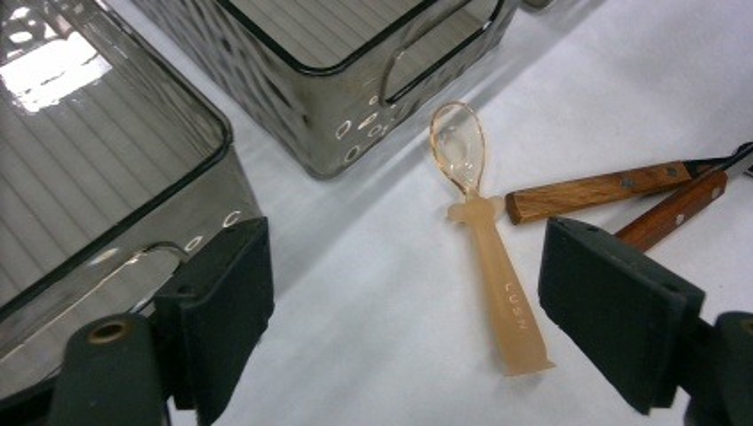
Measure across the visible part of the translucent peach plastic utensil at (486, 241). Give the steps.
Real span ≈ 14.0 cm
Opposite edges: (445, 106), (526, 374)
Apparent span = √((526 - 445)² + (374 - 106)²) = 280 px
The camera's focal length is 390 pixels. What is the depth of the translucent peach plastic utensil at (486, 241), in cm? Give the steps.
Distance = focal length × real span / apparent span = 390 × 14.0 / 280 = 19.5 cm
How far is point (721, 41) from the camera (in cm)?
25.6
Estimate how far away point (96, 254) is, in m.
0.094
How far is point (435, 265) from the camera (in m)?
0.180
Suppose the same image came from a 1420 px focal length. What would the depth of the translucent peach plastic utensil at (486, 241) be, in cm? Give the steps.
Distance = focal length × real span / apparent span = 1420 × 14.0 / 280 = 71.0 cm
